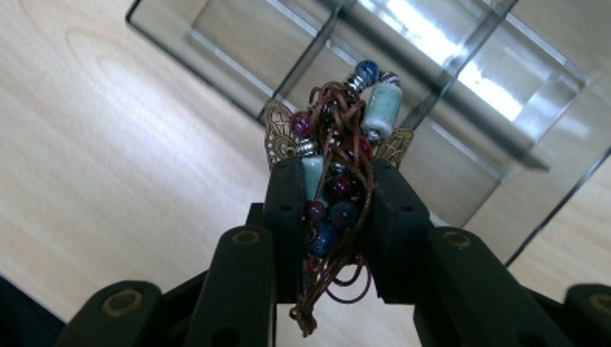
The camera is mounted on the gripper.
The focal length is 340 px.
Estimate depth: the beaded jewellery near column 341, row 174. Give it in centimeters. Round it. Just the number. 9
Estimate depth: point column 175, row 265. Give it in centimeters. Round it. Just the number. 19
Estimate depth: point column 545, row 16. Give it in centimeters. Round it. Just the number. 16
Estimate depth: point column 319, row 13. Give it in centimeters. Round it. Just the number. 17
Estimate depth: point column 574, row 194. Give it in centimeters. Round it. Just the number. 18
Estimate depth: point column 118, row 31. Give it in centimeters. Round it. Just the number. 18
